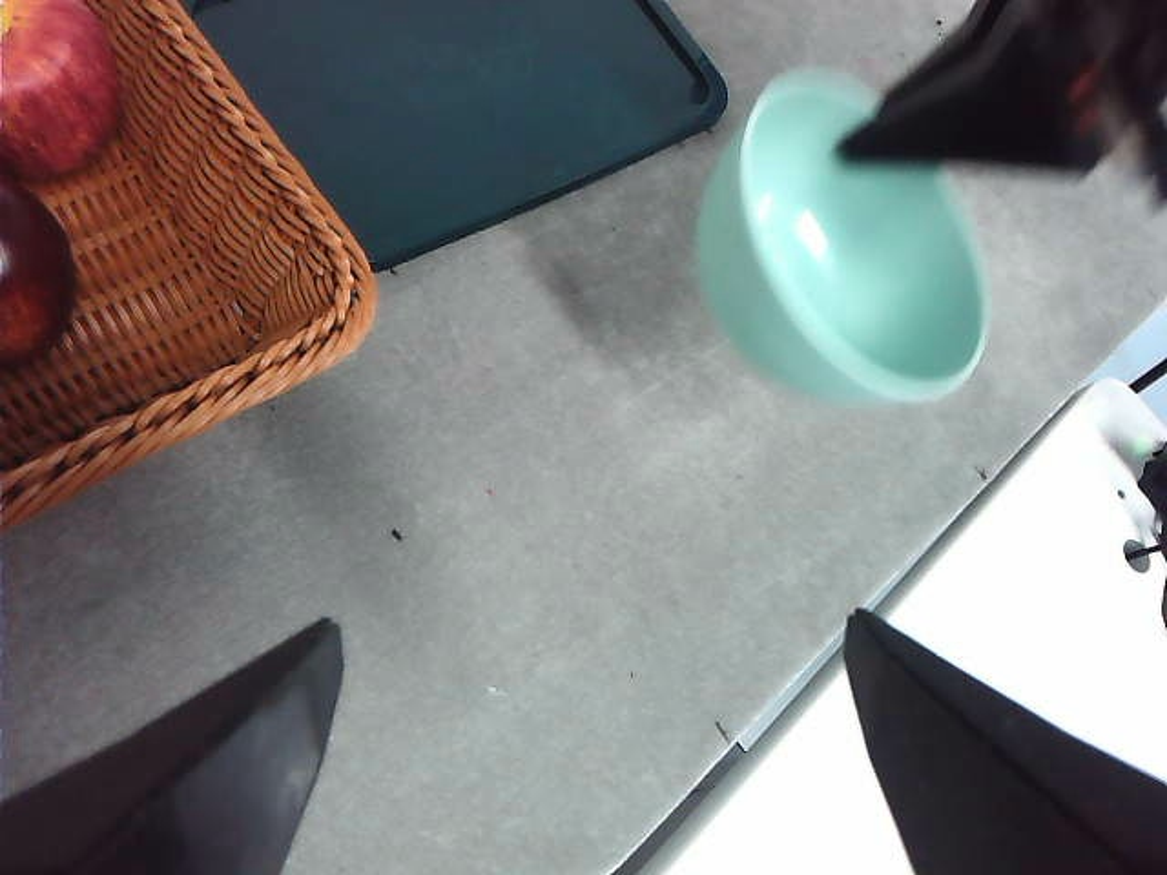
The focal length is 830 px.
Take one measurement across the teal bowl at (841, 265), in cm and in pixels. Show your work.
Physical span ≈ 12.3 cm
Edge pixels: (734, 140), (954, 389)
Apparent span = sqrt((954 - 734)^2 + (389 - 140)^2) = 332 px
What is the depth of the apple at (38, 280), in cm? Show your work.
Physical span ≈ 5.0 cm
Edge pixels: (38, 201), (38, 354)
Apparent span = 354 - 201 = 153 px
Depth = focal length * physical span / apparent span = 830 * 5.0 / 153 = 27.1 cm
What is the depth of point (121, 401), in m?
0.30
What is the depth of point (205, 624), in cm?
29.7
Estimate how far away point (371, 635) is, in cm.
31.6
